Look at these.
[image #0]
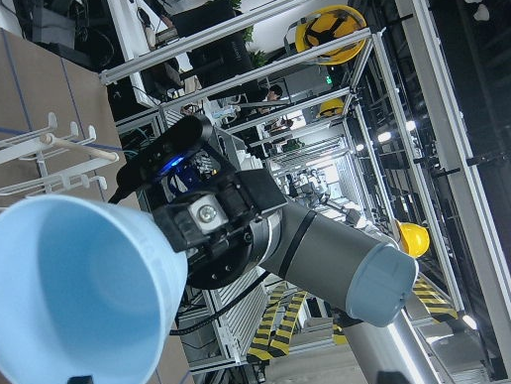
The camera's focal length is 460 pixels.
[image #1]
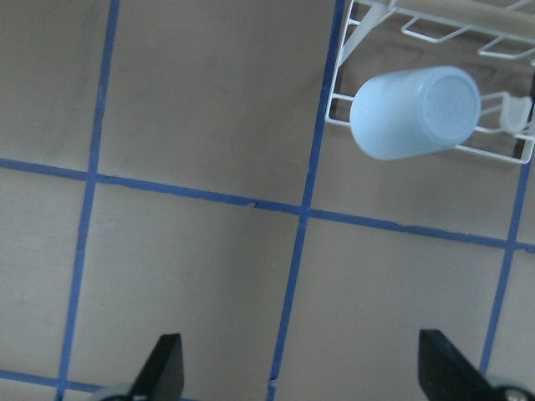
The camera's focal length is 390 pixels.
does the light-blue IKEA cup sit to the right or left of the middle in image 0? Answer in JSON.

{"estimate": "left"}

